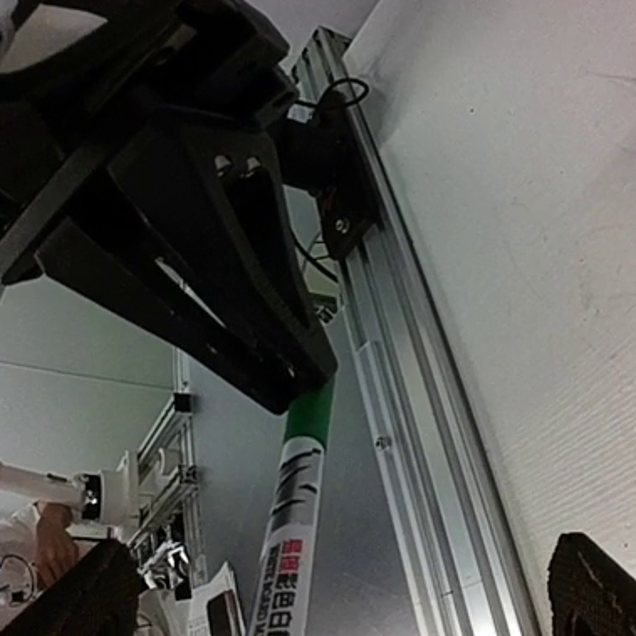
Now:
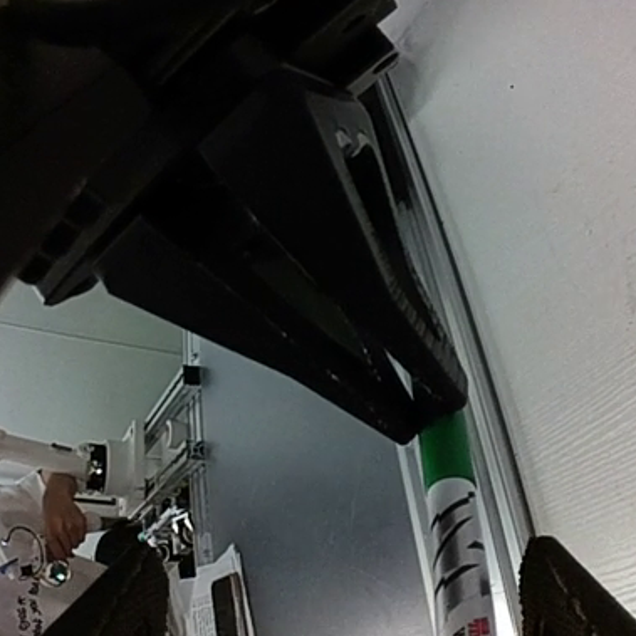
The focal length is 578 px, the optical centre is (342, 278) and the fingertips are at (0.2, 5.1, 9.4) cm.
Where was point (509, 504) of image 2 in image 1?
[483, 501]
